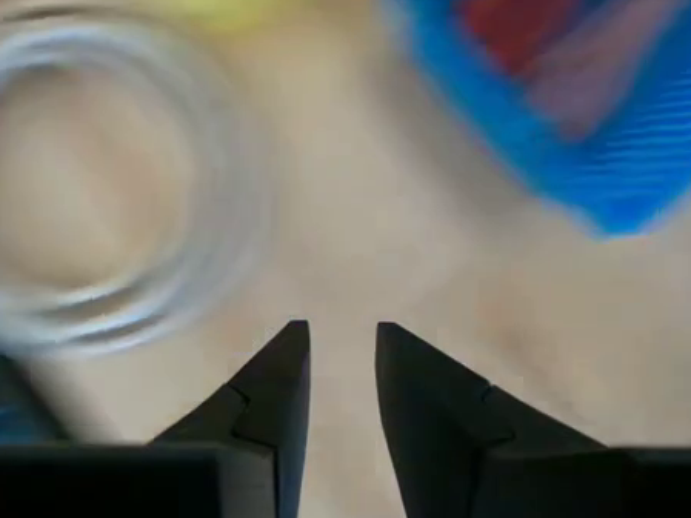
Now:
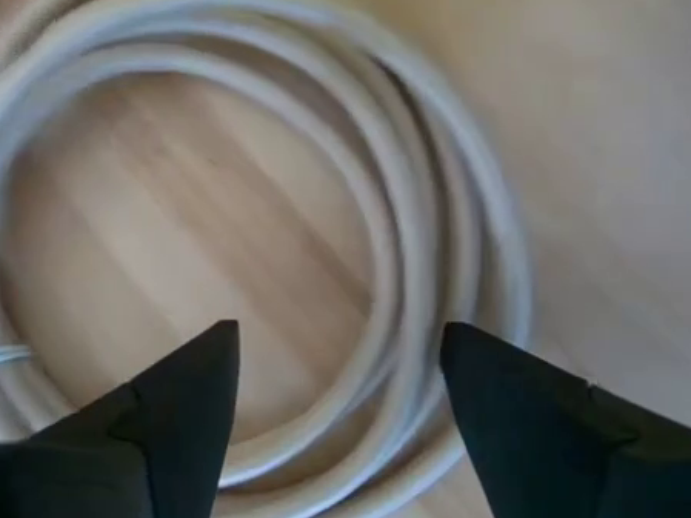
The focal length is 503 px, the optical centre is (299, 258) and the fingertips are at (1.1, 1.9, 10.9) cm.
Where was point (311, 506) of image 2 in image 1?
[123, 320]
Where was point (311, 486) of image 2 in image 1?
[124, 310]
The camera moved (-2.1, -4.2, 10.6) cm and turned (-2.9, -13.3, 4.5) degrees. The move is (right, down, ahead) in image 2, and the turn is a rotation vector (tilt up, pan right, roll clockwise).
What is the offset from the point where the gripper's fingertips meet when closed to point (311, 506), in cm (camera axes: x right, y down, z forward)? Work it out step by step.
Match in image 1: (123, 320)
Lens distortion: small
Without the rotation = (123, 320) rotated by (2.9, 13.3, -4.5) degrees = (251, 300)
Disparity in y = 300 − 506 = -206 px
Pixels from centre = 300 − 258 = 42 px
Depth = (focal length × move down − pixels from centre × move ahead) ÷ disparity = (503 × (-4.2) − 42 × 10.6) ÷ (-206) = (-2112.6 − 445.2) ÷ (-206) = -2557.8 ÷ (-206) = 12.4 cm
Right of the camera = (x − centre x) × depth ÷ focal length = (311 − 299) × 12.4 ÷ 503 = 0.3 cm
Down from the camera = (y − centre y) × depth ÷ focal length = (506 − 258) × 12.4 ÷ 503 = 6.1 cm
Offset = (right, down, depth) − fingertips = (0.3, 6.1, 12.4) − (1.1, 1.9, 10.9) = (-0.8, 4.2, 1.5) cm
If I closed now, would that point be between the fingertips? no
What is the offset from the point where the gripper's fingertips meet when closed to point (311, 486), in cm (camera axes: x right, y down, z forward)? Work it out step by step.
Match in image 1: (124, 310)
Lens distortion: small
Without the rotation = (124, 310) rotated by (2.9, 13.3, -4.5) degrees = (251, 291)
Disparity in y = 291 − 486 = -195 px
Pixels from centre = 291 − 258 = 33 px
Depth = (focal length × move down − pixels from centre × move ahead) ÷ disparity = (503 × (-4.2) − 33 × 10.6) ÷ (-195) = (-2112.6 − 349.8) ÷ (-195) = -2462.4 ÷ (-195) = 12.6 cm
Right of the camera = (x − centre x) × depth ÷ focal length = (311 − 299) × 12.6 ÷ 503 = 0.3 cm
Down from the camera = (y − centre y) × depth ÷ focal length = (486 − 258) × 12.6 ÷ 503 = 5.7 cm
Offset = (right, down, depth) − fingertips = (0.3, 5.7, 12.6) − (1.1, 1.9, 10.9) = (-0.8, 3.8, 1.7) cm
If I closed now, would that point be between the fingertips? no
